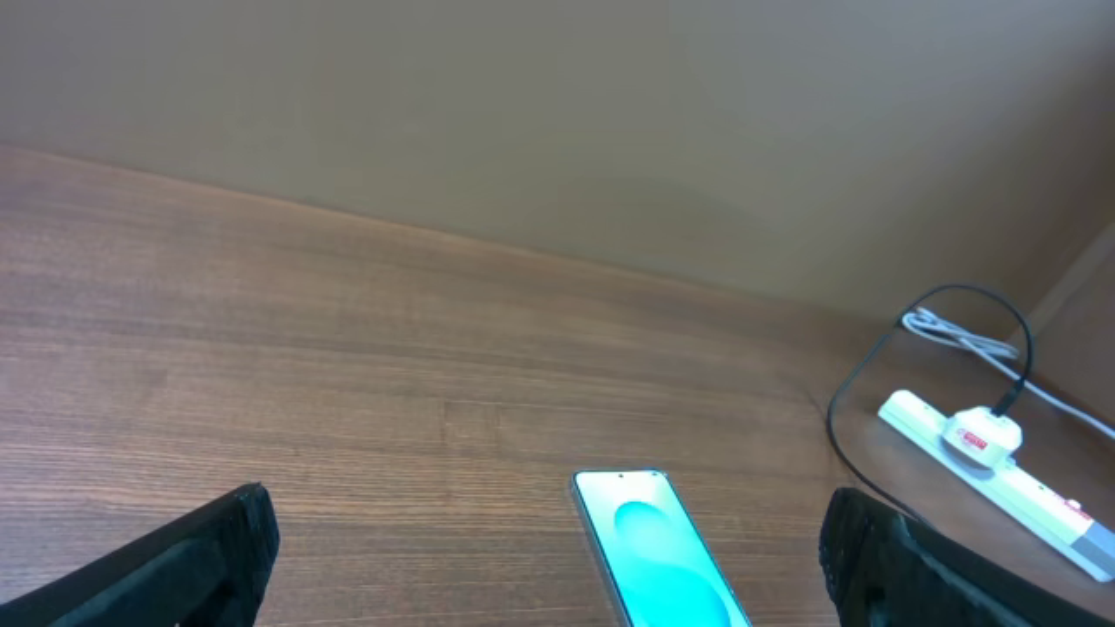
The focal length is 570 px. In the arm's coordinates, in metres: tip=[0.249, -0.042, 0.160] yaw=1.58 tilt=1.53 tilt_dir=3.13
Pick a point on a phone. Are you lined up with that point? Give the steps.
Phone: pixel (671, 591)
Where the gripper would land if lowered vertically: below the picture
Gap right in the picture ~ 0.121 m
Gap up in the picture ~ 0.125 m
Picture right, in the arm's axes = (cos(yaw), sin(yaw)) = (cos(1.58), sin(1.58)) = (-0.009, 1.000)
Picture up, in the arm's axes = (-sin(yaw), cos(yaw)) = (-1.000, -0.009)
Move = gap right * picture right + gap up * picture up = 0.121 * (-0.009, 1.000) + 0.125 * (-1.000, -0.009) = (-0.126, 0.120) m
New position = tip + move = (0.249, -0.042) + (-0.126, 0.120) = (0.123, 0.078) m
Length of the move = sqrt((-0.126)**2 + 0.120**2) = 0.174 m
Lined up (within 0.02 m)? 0.174 >= 0.02, so no
